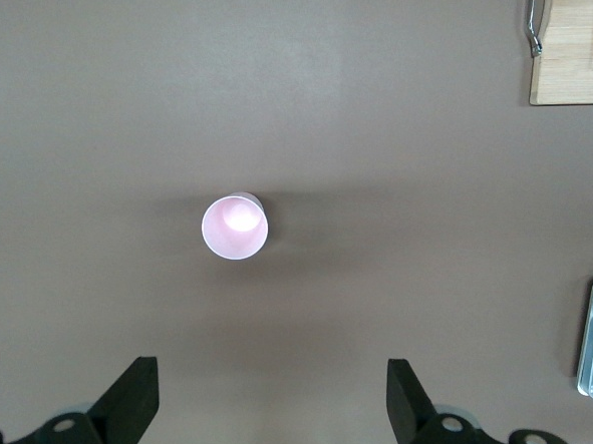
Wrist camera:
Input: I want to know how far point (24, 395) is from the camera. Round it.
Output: 23 inches
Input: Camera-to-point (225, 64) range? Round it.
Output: 19 inches
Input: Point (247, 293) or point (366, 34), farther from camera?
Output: point (247, 293)
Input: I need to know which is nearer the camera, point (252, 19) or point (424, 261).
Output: point (252, 19)
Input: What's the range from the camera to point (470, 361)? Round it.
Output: 24 inches
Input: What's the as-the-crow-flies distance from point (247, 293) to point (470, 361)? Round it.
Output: 14 inches
